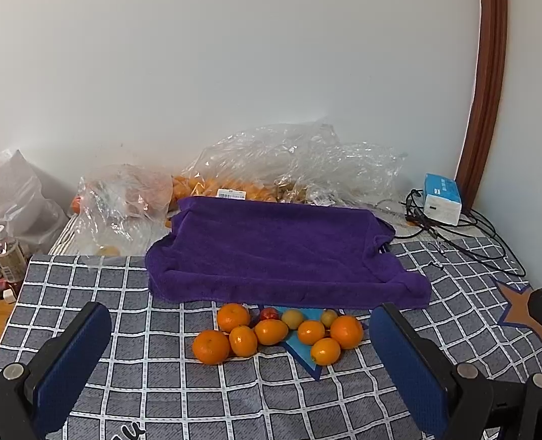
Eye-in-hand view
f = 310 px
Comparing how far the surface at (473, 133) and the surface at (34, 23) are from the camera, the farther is the surface at (473, 133).
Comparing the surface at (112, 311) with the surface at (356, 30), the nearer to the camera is the surface at (112, 311).
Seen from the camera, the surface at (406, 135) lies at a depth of sixty-eight centimetres.
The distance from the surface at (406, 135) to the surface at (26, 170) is eighty-six centimetres.
